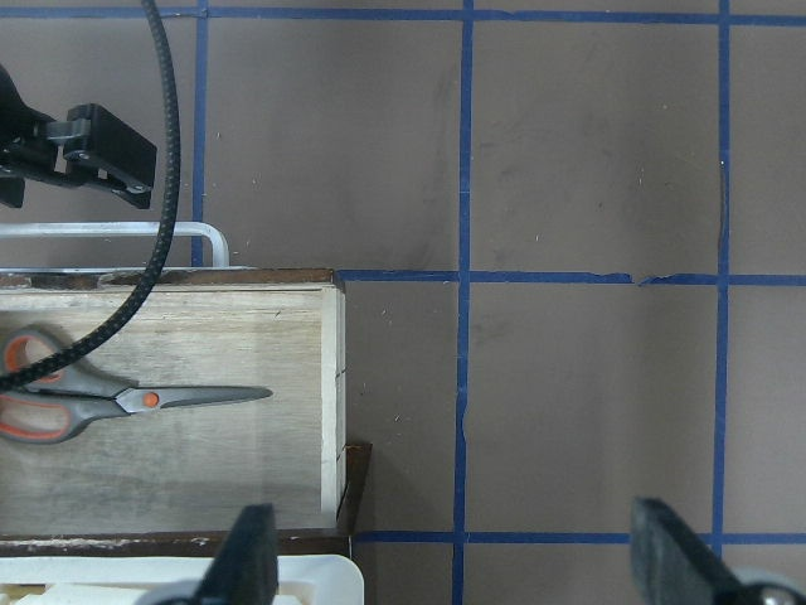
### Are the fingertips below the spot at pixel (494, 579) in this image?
No.

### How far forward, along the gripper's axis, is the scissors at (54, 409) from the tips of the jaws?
10 in.

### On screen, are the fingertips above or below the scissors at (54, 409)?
Below.

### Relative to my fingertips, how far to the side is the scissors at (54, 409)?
10 in left.

